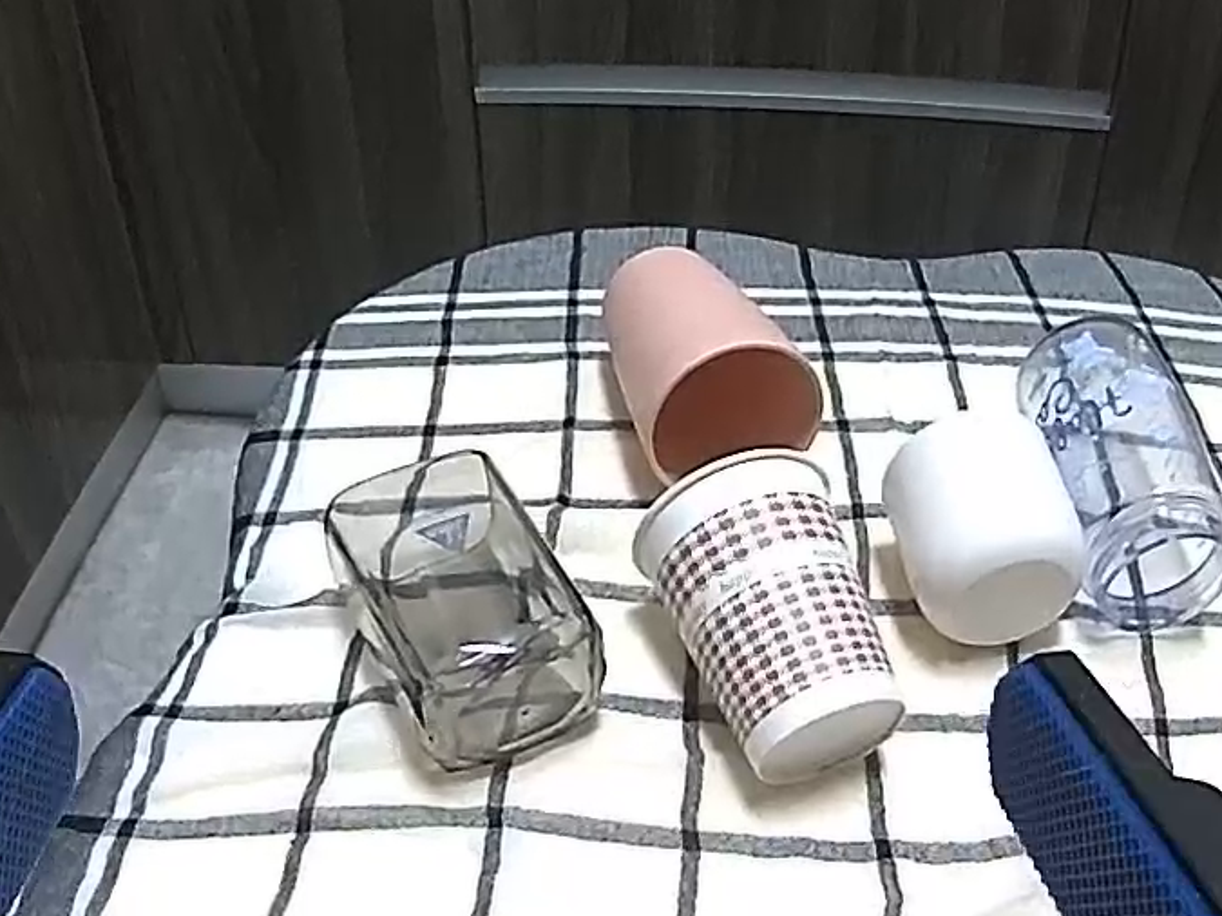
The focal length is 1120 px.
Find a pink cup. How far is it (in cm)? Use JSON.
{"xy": [710, 381], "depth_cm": 41.7}
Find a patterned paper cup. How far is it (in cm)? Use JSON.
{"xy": [750, 560], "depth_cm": 33.9}
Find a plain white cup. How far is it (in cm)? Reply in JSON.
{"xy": [982, 511], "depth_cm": 35.3}
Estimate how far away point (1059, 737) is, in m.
0.092
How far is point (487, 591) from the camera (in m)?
0.338
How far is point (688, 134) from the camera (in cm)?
97.9
